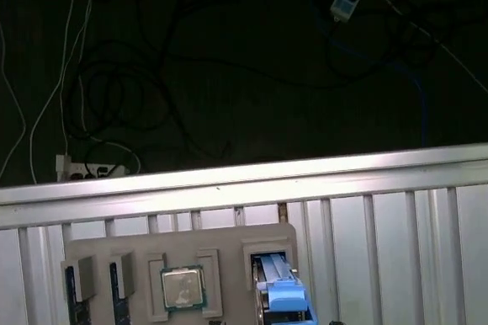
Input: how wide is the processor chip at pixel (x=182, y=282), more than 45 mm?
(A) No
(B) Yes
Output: A
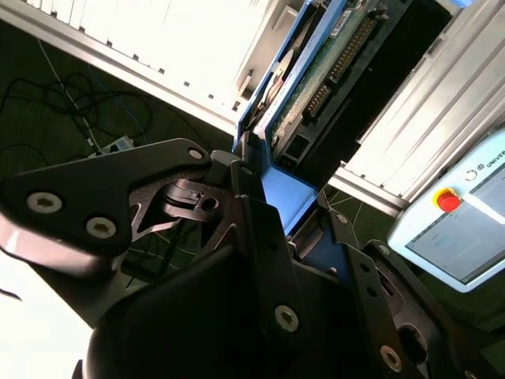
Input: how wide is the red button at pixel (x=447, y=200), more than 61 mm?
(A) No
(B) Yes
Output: A
